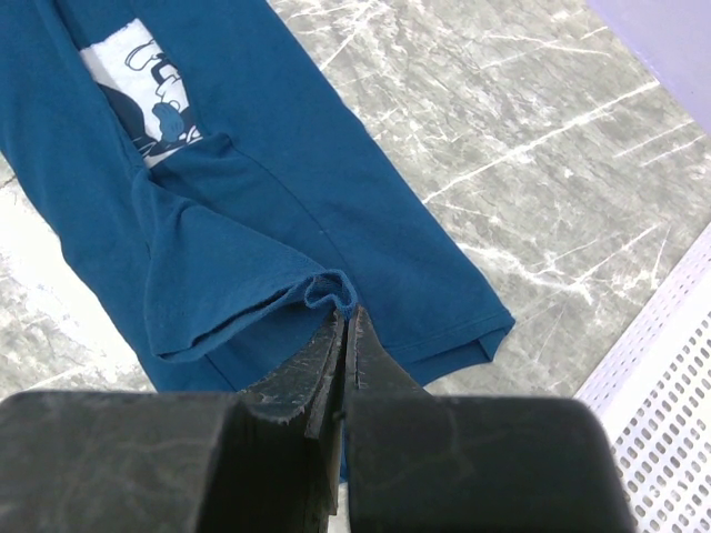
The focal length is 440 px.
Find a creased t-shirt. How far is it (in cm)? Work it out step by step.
Location: (208, 183)
Endpoints: (98, 297), (343, 103)
Apparent size = √((343 - 98)² + (297 - 103)²) = 313 px
Physical size ≈ 22.5 cm
Distance from the camera = focal length × physical size / apparent size = 440 × 22.5 / 313 = 31.6 cm
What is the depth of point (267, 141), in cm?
32.3
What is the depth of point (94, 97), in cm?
31.0
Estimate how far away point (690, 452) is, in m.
0.343
